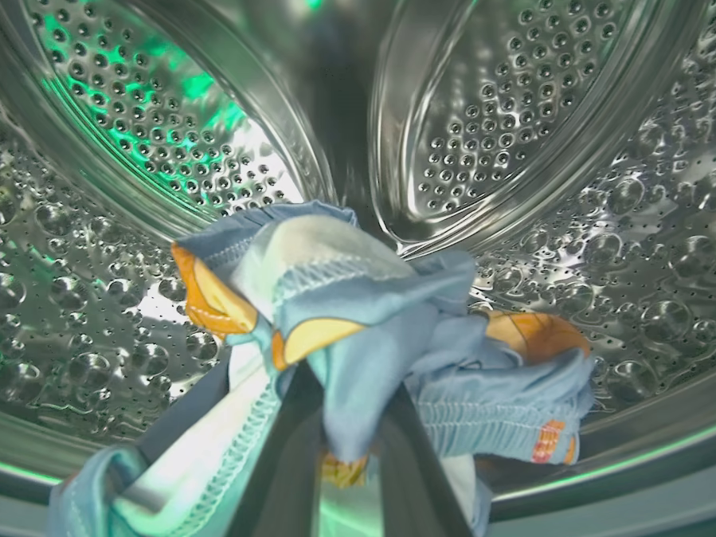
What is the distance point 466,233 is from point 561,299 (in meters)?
0.099

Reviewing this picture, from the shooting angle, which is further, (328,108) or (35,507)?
(328,108)

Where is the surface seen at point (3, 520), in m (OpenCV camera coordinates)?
(-0.130, 0.092, 0.126)

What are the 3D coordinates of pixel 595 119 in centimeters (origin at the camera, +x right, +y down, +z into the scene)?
(15.7, -9.8, 26.6)

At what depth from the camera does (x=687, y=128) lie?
0.220m

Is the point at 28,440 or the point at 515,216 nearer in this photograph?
the point at 28,440

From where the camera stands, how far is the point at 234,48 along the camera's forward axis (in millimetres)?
245

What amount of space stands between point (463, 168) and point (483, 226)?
0.161ft

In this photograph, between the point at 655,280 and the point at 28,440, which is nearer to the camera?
the point at 28,440

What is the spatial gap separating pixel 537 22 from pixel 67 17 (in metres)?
0.294

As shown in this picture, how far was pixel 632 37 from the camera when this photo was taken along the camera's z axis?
0.241m

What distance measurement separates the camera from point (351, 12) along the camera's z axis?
9.05 inches

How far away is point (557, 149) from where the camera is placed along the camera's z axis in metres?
0.286

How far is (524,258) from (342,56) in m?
0.183

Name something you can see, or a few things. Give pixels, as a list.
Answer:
- clothes (354,308)

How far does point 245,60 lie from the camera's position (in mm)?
249

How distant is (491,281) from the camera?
29.5 cm

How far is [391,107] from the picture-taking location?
0.895 feet
